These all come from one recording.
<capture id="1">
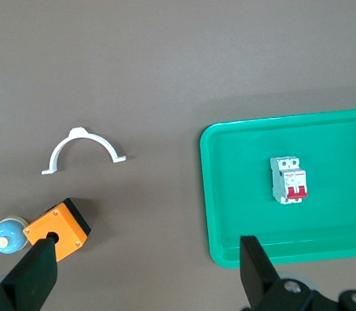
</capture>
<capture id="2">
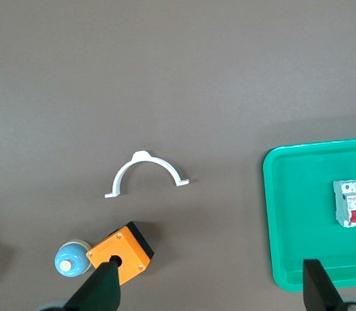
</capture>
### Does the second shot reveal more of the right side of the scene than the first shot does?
No.

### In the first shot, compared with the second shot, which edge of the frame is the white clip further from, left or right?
Right.

